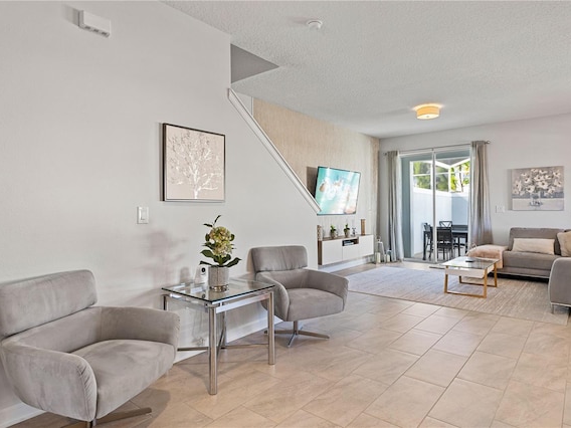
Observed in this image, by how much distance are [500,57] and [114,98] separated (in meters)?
3.90

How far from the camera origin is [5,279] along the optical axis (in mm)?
2086

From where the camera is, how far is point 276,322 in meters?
4.00

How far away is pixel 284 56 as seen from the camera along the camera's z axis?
397cm

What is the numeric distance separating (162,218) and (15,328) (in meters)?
1.20

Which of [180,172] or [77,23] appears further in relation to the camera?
[180,172]

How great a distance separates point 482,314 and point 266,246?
2581mm

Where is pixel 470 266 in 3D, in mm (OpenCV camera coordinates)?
(2542, 723, 5023)

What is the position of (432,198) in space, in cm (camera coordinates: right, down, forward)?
(323, -34, 803)

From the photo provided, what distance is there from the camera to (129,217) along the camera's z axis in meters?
2.66

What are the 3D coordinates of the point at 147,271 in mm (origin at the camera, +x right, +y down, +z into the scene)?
(-1045, 437, 2771)

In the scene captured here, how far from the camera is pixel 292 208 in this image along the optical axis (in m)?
4.06

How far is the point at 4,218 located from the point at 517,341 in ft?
13.4

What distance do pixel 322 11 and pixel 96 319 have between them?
2906mm

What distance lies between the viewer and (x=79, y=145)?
7.91ft

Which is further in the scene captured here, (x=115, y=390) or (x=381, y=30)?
(x=381, y=30)

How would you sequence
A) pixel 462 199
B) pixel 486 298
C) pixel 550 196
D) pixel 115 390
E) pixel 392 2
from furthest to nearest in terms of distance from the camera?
pixel 462 199 → pixel 550 196 → pixel 486 298 → pixel 392 2 → pixel 115 390

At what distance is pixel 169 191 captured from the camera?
287cm

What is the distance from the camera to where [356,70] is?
14.3 ft

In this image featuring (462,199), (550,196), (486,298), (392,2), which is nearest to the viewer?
(392,2)

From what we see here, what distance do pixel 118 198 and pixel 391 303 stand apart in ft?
11.5

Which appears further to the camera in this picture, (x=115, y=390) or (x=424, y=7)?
(x=424, y=7)

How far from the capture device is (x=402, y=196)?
8461 millimetres
